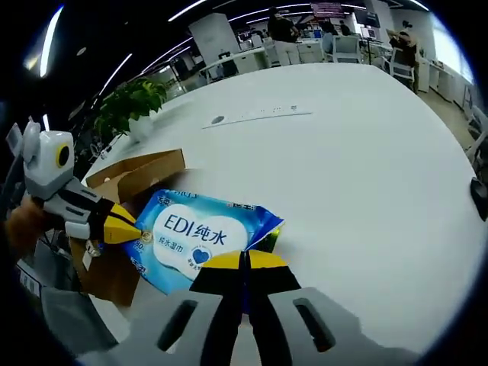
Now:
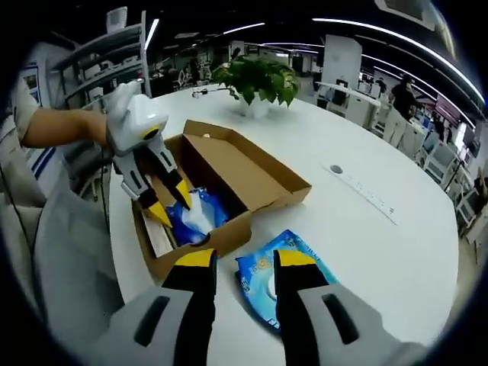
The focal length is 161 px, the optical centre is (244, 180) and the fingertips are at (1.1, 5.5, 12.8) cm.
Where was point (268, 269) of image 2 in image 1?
[151, 239]
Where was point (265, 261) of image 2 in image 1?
[148, 233]
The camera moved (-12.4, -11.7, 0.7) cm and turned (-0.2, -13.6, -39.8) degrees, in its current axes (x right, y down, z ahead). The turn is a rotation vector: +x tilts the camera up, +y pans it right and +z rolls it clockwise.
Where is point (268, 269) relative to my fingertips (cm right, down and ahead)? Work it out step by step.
Same point in image 1: (151, 239)
Lens distortion: too large to triangulate
Estimated depth ≈ 19.4 cm
Right of the camera ≈ 3.2 cm
Down from the camera ≈ 12.2 cm
From the fingertips = (right, down, depth) - fingertips = (3.2, 12.2, 19.4) - (1.1, 5.5, 12.8) = (2.1, 6.7, 6.6) cm
Between the fingers? no
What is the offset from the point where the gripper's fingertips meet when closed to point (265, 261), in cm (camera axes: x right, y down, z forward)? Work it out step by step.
Same point in image 1: (148, 233)
Lens distortion: too large to triangulate
Estimated depth ≈ 20.1 cm
Right of the camera ≈ 2.9 cm
Down from the camera ≈ 11.3 cm
From the fingertips = (right, down, depth) - fingertips = (2.9, 11.3, 20.1) - (1.1, 5.5, 12.8) = (1.8, 5.8, 7.3) cm
Between the fingers? no
